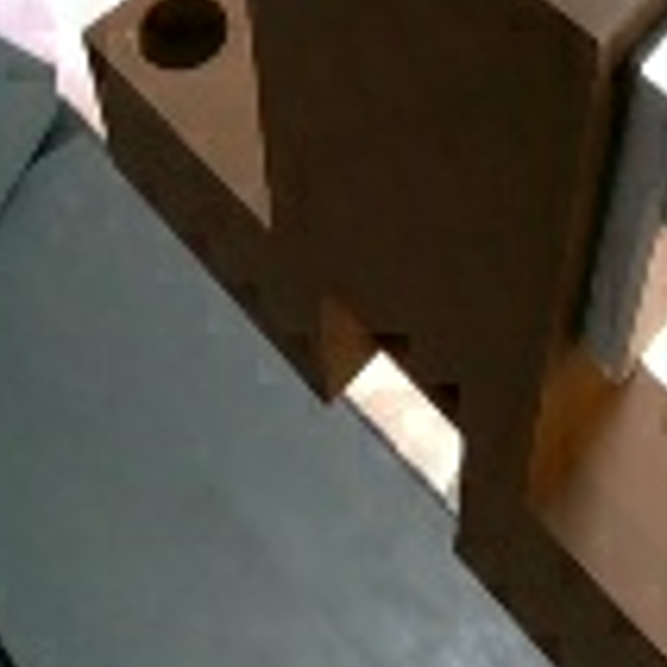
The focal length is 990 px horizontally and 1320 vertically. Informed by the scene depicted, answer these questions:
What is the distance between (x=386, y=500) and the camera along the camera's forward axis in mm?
522

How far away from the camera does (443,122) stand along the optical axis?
5.44 inches

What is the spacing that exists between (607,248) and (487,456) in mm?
46

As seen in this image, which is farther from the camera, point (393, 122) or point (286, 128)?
point (286, 128)

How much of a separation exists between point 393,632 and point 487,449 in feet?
1.08

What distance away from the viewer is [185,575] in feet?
1.64

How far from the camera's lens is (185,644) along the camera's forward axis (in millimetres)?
480

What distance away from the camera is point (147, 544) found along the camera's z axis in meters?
0.51

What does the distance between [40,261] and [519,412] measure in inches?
19.72

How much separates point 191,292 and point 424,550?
0.19 metres

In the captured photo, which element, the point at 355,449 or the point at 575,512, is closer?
the point at 575,512

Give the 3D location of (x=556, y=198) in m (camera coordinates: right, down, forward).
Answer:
(0.029, -0.013, 0.126)

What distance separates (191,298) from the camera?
59.4 centimetres

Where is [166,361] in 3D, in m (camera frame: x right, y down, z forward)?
(-0.094, 0.012, 0.570)

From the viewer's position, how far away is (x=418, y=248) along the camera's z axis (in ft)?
0.52

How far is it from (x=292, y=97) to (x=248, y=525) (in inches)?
14.41

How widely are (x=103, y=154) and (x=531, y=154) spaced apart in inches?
22.31

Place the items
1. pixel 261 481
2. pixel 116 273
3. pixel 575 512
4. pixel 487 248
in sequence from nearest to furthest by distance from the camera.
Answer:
pixel 487 248
pixel 575 512
pixel 261 481
pixel 116 273

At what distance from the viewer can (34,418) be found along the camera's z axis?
0.55 metres

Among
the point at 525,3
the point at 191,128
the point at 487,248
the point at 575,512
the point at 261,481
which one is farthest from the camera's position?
the point at 261,481

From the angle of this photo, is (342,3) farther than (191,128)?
No

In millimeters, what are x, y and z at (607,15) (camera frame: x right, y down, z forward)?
(31, -27, 112)

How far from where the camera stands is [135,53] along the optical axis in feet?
0.74
